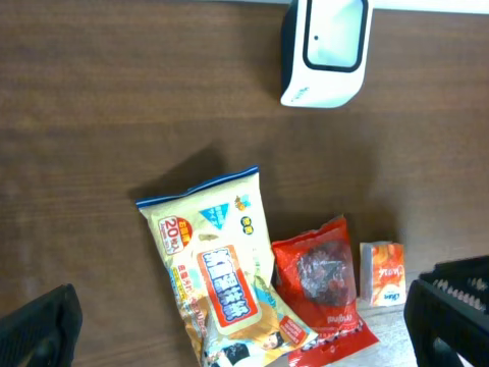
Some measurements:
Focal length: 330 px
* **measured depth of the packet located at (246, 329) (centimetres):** 33.9
